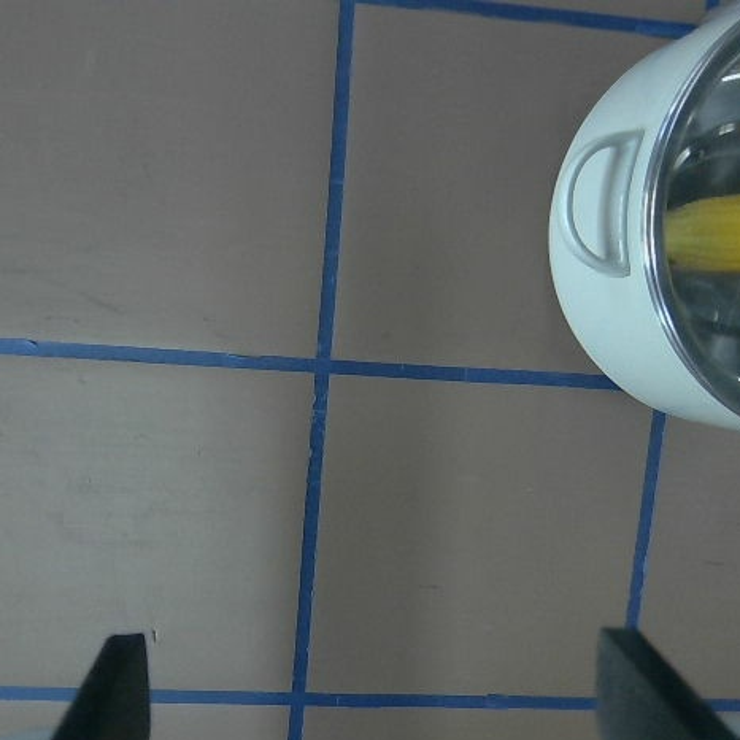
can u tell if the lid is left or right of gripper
right
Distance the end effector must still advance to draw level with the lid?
Still 27.7 cm.
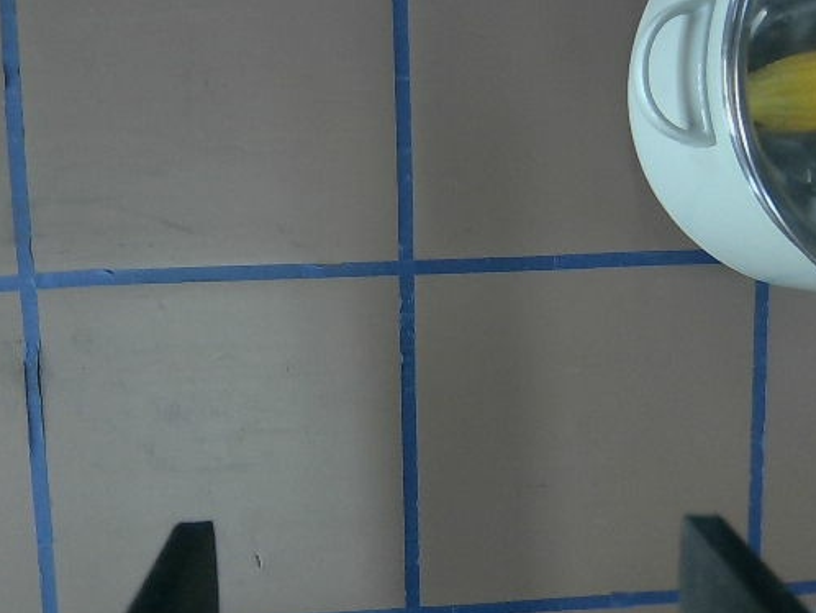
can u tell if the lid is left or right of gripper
right
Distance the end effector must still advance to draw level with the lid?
Still 31.3 cm.
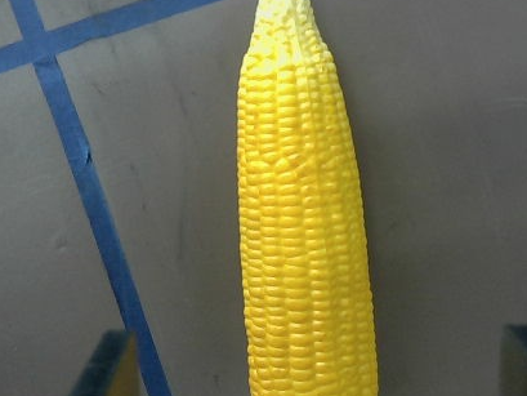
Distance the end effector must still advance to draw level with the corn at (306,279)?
Still 5.4 cm.
